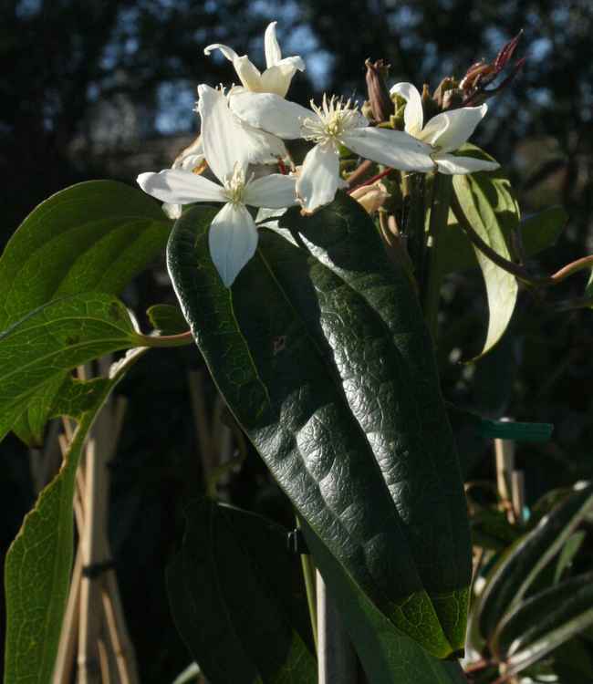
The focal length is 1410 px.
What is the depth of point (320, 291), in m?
0.340
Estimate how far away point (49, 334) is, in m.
0.365
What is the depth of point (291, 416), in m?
0.326
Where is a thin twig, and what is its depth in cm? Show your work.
Position in the image: (512, 264)
Edge pixels: (455, 217), (566, 277)
Apparent span = √((566 - 455)² + (277 - 217)²) = 126 px
Physical span ≈ 3.4 cm
Distance from the camera = focal length · physical span / apparent span = 1410 · 3.4 / 126 = 38.0 cm
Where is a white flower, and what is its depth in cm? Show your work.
Position in the image: (328, 140)
Edge pixels: (234, 111), (431, 170)
Apparent span = √((431 - 234)² + (170 - 111)²) = 206 px
Physical span ≈ 5.1 cm
Distance from the camera = focal length · physical span / apparent span = 1410 · 5.1 / 206 = 34.9 cm
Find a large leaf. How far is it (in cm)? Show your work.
Position in the image: (339, 403)
Edge pixels: (212, 210), (460, 647)
Apparent span = √((460 - 212)² + (647 - 210)²) = 502 px
Physical span ≈ 11.6 cm
Distance from the camera = focal length · physical span / apparent span = 1410 · 11.6 / 502 = 32.6 cm
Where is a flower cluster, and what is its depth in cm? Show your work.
Position in the image: (261, 145)
Edge pixels: (138, 181), (485, 112)
Apparent span = √((485 - 138)² + (181 - 112)²) = 354 px
Physical span ≈ 8.8 cm
Distance from the camera = focal length · physical span / apparent span = 1410 · 8.8 / 354 = 35.1 cm
